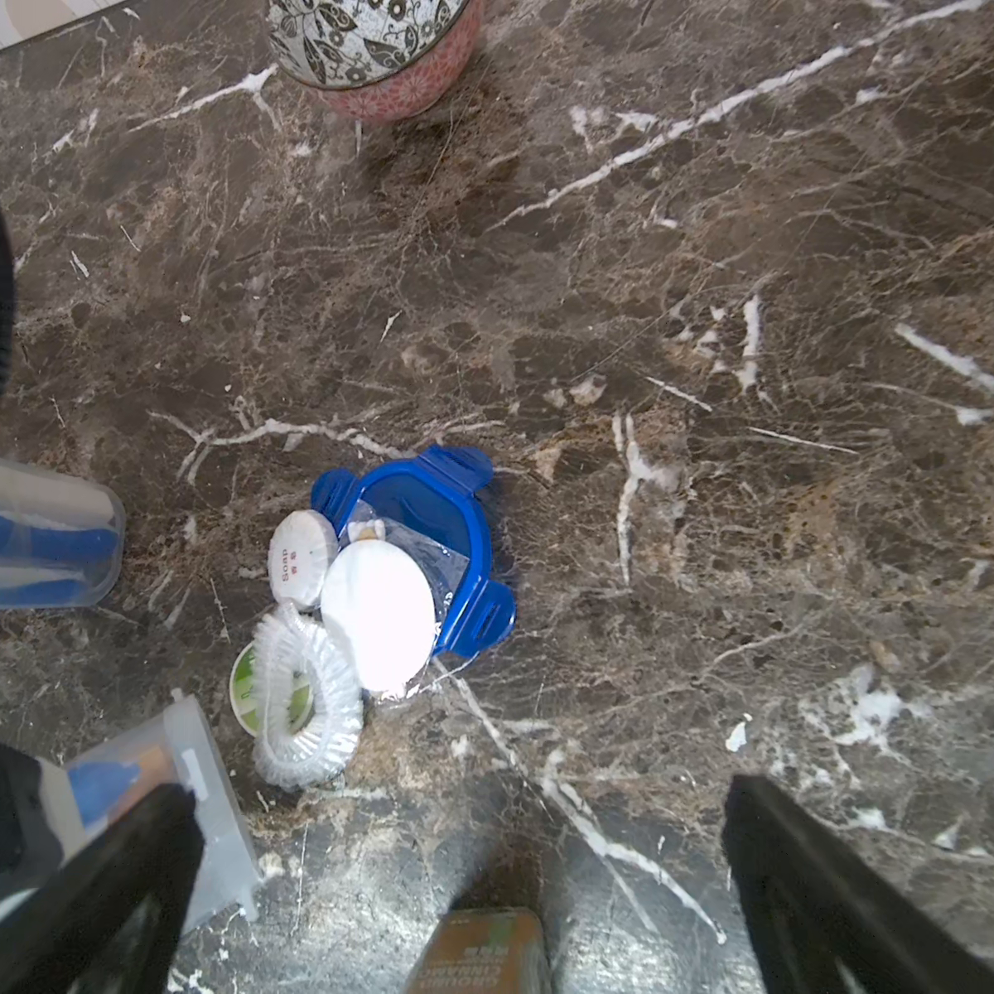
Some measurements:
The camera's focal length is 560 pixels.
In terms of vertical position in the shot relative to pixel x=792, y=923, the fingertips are further up.
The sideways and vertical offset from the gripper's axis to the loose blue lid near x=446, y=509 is 0.008 meters to the left and 0.026 meters down.
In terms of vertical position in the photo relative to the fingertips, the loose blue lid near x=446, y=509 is further up.
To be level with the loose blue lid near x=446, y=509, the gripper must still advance 0.152 meters.
